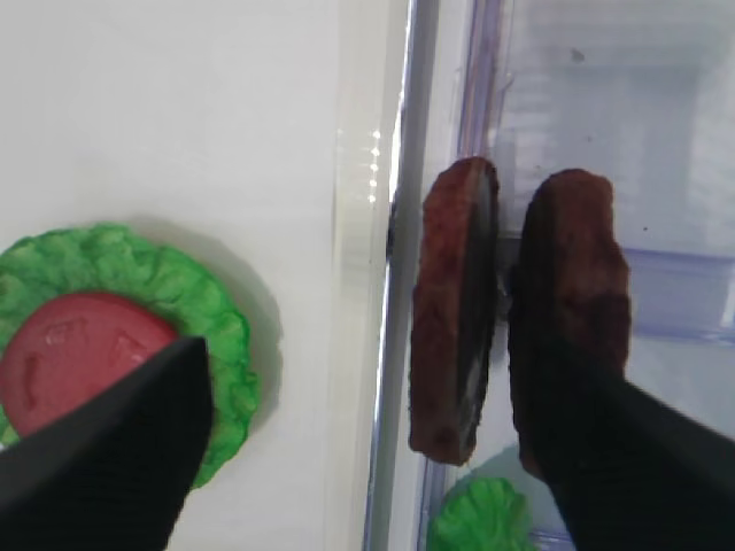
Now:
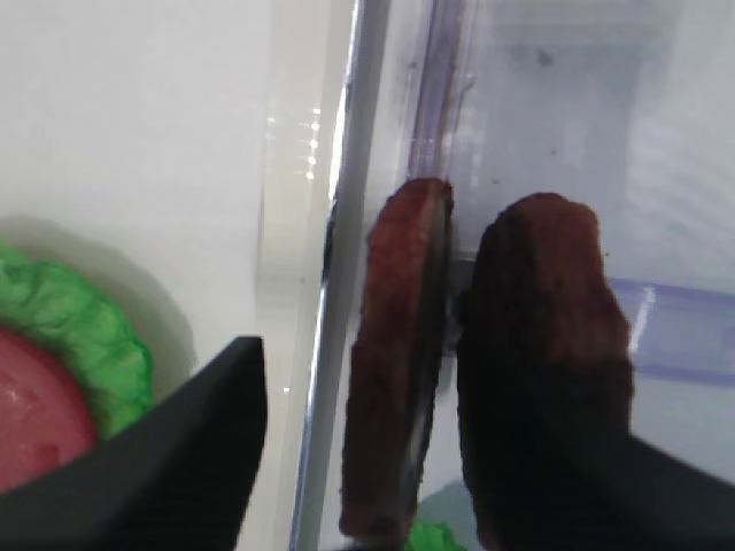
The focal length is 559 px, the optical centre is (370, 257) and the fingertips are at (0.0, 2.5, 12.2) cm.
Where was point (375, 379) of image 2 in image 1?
[432, 310]
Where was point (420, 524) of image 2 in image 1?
[484, 480]
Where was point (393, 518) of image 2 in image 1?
[453, 429]
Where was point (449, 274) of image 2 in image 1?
[498, 250]
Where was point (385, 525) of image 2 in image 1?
[447, 436]
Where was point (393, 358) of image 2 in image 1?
[445, 293]
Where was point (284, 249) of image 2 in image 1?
[354, 235]
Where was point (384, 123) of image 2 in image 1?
[436, 123]
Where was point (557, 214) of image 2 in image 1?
[577, 183]
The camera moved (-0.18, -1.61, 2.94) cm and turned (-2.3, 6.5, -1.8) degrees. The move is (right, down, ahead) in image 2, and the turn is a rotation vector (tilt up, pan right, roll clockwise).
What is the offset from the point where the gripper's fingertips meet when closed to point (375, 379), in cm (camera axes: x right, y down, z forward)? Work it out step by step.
In image 1: (432, 310)
Lens distortion: small
With the camera's turn undone = (432, 310) rotated by (2.3, -6.5, 1.8) degrees = (367, 288)
Shift in y = 288 - 379 = -91 px
Pixels from centre = 288 - 257 = 31 px
Depth = (focal length × move down - pixels from centre × move ahead) / shift = (559 × (-1.61) - 31 × 2.94) / (-91) = (-899.99 - 91.14) / (-91) = -991.13 / (-91) = 10.9 cm
Right of the camera = (x - centre x) × depth / focal length = (375 - 370) × 10.9 / 559 = 0.1 cm
Down from the camera = (y - centre y) × depth / focal length = (379 - 257) × 10.9 / 559 = 2.4 cm
Offset = (right, down, depth) - fingertips = (0.1, 2.4, 10.9) - (0.0, 2.5, 12.2) = (0.1, -0.1, -1.3) cm
Is that point where the fingertips would close? yes
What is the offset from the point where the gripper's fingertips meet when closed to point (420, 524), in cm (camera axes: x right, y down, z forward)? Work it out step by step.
In image 1: (484, 480)
Lens distortion: small
With the camera's turn undone = (484, 480) rotated by (2.3, -6.5, 1.8) degrees = (412, 454)
Shift in y = 454 - 524 = -70 px
Pixels from centre = 454 - 257 = 197 px
Depth = (focal length × move down - pixels from centre × move ahead) / shift = (559 × (-1.61) - 197 × 2.94) / (-70) = (-899.99 - 579.18) / (-70) = -1479.17 / (-70) = 21.1 cm
Right of the camera = (x - centre x) × depth / focal length = (420 - 370) × 21.1 / 559 = 1.9 cm
Down from the camera = (y - centre y) × depth / focal length = (524 - 257) × 21.1 / 559 = 10.1 cm
Offset = (right, down, depth) - fingertips = (1.9, 10.1, 21.1) - (0.0, 2.5, 12.2) = (1.9, 7.6, 8.9) cm
Is that point where the fingertips would close? no
